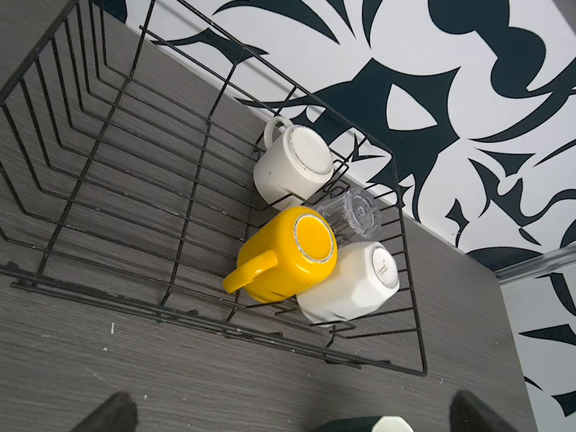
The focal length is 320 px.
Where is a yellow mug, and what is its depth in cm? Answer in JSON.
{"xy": [288, 256], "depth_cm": 30.6}
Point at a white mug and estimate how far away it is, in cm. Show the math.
Position in the image: (294, 165)
Edge pixels: (262, 155), (331, 175)
Span in pixels = sqrt((331 - 262)**2 + (175 - 155)**2) = 72 px
Actual span ~ 9.3 cm
Depth = focal length * actual span / span in pixels = 320 * 9.3 / 72 = 41.3 cm
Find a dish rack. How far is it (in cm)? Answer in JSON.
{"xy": [90, 193], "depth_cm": 33.5}
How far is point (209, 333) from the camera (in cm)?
35.3
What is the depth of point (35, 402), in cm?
25.0
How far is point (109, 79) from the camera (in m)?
0.413
